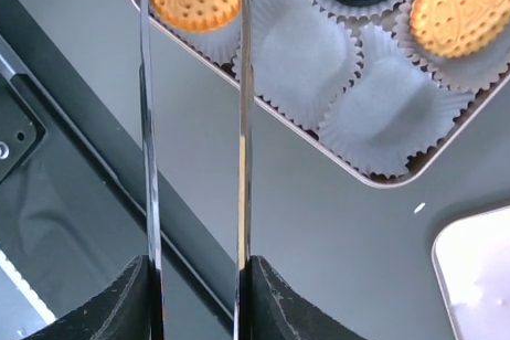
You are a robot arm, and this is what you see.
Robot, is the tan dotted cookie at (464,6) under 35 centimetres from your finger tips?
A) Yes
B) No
A
